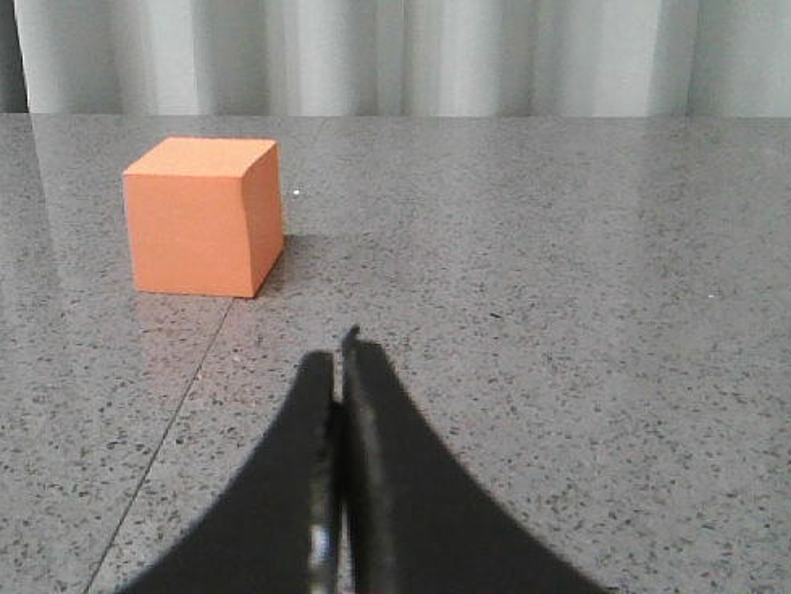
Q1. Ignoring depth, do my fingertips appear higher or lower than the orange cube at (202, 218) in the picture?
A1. In the picture, the fingertips appear lower than the orange cube at (202, 218).

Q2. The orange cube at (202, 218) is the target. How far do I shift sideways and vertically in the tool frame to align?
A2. The gripper should go 6.4cm to the left and 7.4cm down.

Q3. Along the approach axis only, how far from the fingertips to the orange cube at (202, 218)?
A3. The orange cube at (202, 218) is 24.7cm ahead.

